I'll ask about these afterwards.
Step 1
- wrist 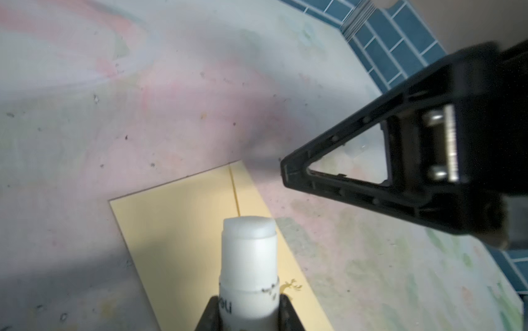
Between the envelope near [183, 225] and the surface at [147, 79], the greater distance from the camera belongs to the surface at [147, 79].
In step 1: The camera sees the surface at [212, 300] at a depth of 8.4 cm.
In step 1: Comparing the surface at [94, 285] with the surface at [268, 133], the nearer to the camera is the surface at [94, 285].
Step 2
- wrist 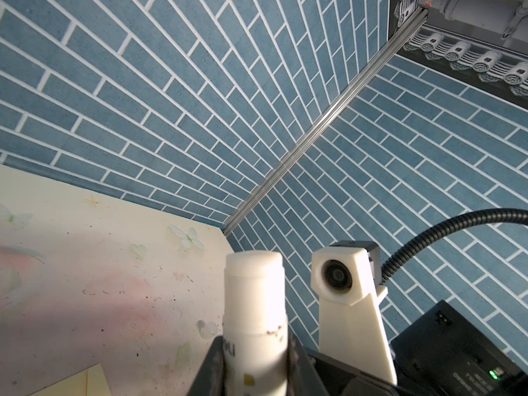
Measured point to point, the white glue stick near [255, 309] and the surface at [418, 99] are 84.7 cm apart.
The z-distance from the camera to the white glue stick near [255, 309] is 7.1 cm.
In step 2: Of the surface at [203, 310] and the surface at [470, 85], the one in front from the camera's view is the surface at [203, 310].
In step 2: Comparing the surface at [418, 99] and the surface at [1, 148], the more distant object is the surface at [418, 99].
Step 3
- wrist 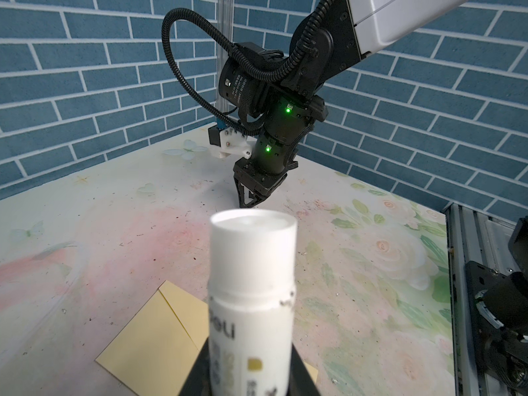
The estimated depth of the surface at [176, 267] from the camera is 32.1 cm.
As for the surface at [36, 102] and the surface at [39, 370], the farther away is the surface at [36, 102].
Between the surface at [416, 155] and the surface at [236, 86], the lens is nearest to the surface at [236, 86].
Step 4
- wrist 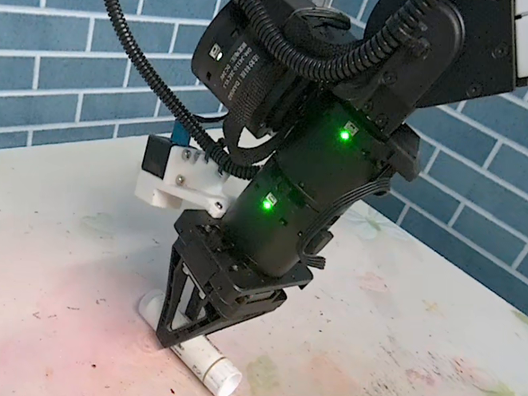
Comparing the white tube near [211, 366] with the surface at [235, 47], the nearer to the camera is the surface at [235, 47].
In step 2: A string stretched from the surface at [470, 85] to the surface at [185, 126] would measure 77.2 cm.
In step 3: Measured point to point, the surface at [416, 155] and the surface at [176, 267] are 60.3 cm apart.
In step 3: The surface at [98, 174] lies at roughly 45.8 cm from the camera.
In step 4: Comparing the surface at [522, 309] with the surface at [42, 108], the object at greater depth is the surface at [522, 309].
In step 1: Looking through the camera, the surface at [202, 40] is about 26.0 cm away.
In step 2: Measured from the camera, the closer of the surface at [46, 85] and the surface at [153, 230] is the surface at [46, 85].
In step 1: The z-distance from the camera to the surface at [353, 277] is 20.9 cm.
